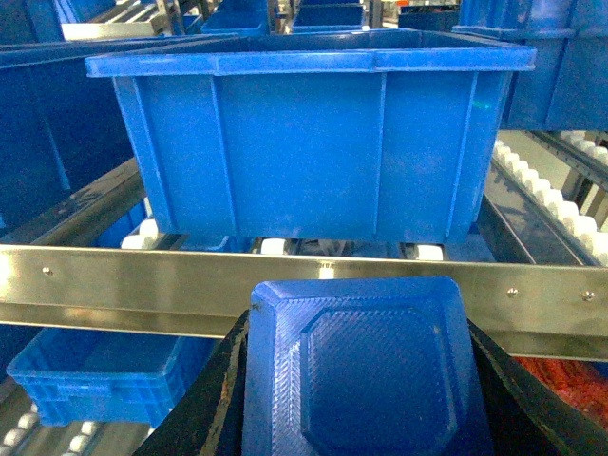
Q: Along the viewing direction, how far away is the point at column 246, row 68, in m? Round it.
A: 0.29 meters.
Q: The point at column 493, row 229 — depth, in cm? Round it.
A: 40 centimeters.
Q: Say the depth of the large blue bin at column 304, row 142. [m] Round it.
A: 0.32 meters.
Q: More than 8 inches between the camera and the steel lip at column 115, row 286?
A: Yep.
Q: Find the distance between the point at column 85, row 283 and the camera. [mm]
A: 367 millimeters.
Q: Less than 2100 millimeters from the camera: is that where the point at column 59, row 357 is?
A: Yep.
